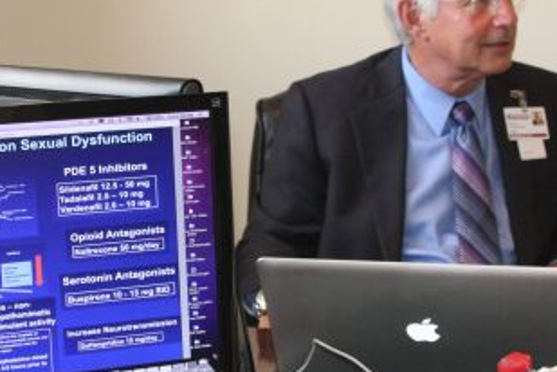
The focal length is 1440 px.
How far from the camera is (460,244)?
254cm

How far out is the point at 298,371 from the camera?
1.84 metres

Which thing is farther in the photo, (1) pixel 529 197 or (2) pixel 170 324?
(1) pixel 529 197

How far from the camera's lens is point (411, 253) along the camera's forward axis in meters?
2.56

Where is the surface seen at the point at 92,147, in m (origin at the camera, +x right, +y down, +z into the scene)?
(-0.20, -0.04, 1.55)

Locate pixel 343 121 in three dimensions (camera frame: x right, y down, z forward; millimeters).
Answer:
(116, -115, 2584)

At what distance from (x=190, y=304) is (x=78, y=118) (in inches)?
9.6

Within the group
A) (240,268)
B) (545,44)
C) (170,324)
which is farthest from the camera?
(545,44)

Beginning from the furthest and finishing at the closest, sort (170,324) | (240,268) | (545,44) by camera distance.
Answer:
(545,44) > (240,268) > (170,324)

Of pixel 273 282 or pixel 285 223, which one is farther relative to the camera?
pixel 285 223

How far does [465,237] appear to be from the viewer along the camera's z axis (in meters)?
2.54

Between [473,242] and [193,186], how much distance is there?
3.40ft

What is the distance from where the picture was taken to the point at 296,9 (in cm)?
353

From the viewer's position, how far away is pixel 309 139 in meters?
2.60

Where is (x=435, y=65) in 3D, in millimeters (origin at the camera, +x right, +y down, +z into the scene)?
(285, -218, 2629)

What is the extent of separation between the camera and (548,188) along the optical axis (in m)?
2.67

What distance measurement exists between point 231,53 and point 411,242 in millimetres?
1139

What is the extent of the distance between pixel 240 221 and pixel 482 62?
1.12 metres

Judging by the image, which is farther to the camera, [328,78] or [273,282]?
[328,78]

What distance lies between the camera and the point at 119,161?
1.56m

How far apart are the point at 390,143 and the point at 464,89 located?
0.60 ft

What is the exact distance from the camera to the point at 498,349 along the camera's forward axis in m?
1.77

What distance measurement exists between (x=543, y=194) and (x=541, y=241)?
86 millimetres
